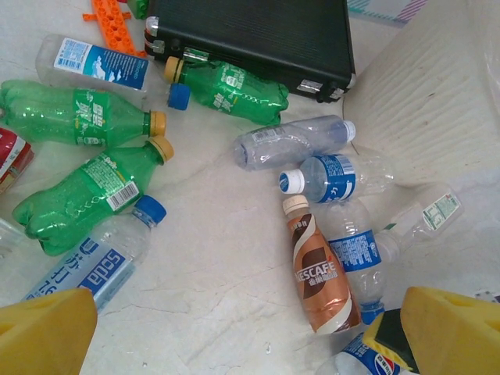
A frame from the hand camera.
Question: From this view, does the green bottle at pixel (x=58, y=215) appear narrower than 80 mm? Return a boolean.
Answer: true

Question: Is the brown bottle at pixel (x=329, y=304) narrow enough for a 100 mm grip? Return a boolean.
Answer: true

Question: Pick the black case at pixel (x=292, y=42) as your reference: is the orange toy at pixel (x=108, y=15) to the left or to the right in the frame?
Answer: left

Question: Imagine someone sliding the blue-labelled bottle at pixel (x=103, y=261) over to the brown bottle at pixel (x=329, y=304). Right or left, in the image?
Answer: right

